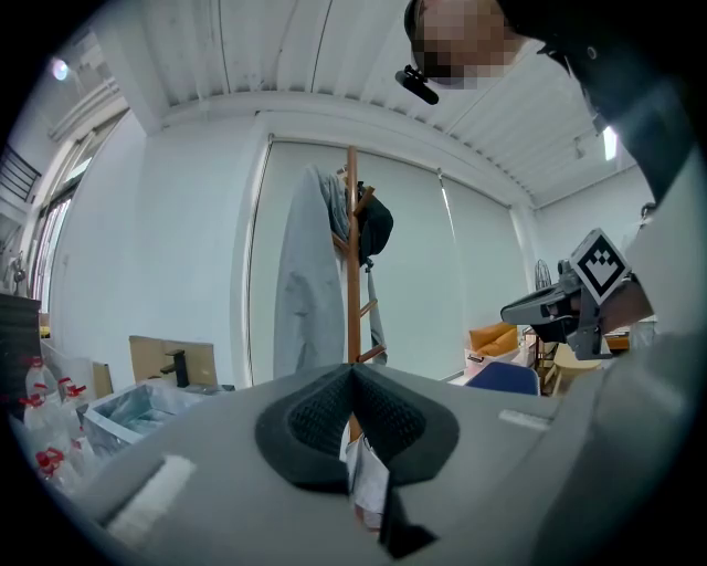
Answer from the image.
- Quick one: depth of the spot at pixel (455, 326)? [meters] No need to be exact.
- 1.32 meters.
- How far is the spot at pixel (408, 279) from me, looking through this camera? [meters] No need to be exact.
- 1.23 meters.
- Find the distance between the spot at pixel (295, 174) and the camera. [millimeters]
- 1075 millimeters.
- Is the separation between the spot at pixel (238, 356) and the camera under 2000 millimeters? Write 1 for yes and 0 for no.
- 1
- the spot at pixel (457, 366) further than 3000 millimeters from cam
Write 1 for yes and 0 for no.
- 0
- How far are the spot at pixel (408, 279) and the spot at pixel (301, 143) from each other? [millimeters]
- 1443 millimeters.
